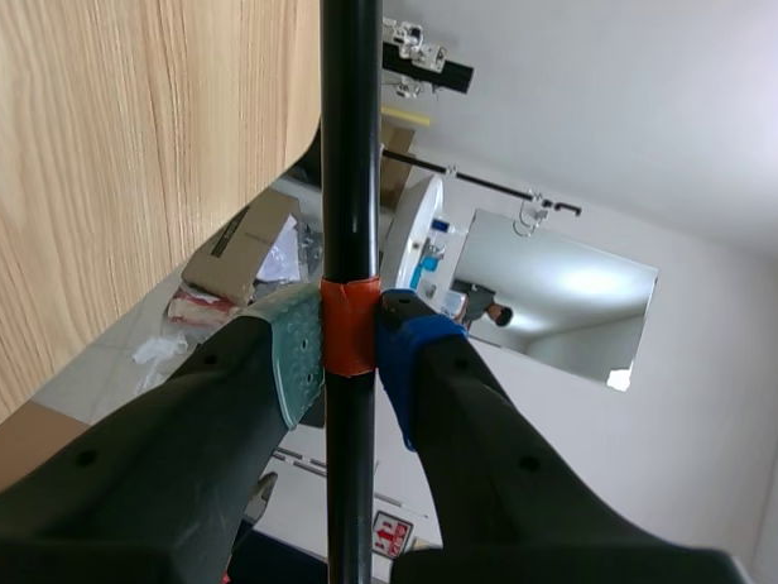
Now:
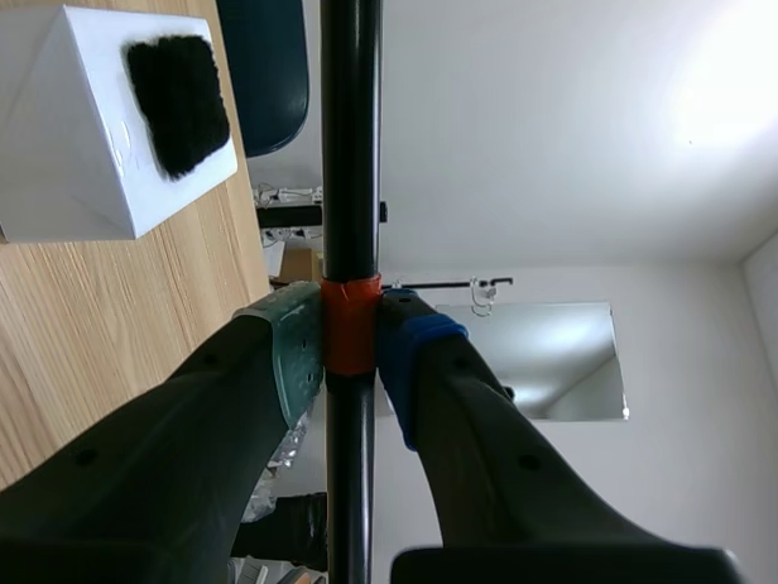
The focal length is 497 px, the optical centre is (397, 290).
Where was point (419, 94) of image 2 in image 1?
out of view
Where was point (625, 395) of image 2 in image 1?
[634, 364]
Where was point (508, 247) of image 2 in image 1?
[581, 171]
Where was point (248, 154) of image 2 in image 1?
out of view
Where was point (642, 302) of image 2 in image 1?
[692, 282]
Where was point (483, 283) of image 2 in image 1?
[546, 203]
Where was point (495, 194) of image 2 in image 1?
[598, 105]
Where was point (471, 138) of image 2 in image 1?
[606, 24]
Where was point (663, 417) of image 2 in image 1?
[660, 402]
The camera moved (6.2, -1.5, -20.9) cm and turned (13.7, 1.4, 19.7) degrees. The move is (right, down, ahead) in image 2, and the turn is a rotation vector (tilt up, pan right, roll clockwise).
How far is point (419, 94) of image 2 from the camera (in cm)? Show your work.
Match in image 1: out of view, so can't triangulate
Depth by eye ~ 157.8 cm
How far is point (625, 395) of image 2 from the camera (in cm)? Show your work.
Match in image 1: (634, 364)
Lens distortion: small
Without the rotation = (634, 364) rotated by (-13.7, -1.4, -19.7) degrees = (662, 400)
Parallax in x = 662 - 625 = 37 px
Pixels from centre = 662 - 397 = 265 px
Depth = (focal length * move right - pixels from centre * move ahead) / parallax = (497 * 6.2 - 265 * (-20.9)) / 37 = (3081.4 - (-5538.5)) / 37 = 8619.9 / 37 = 233.0 cm
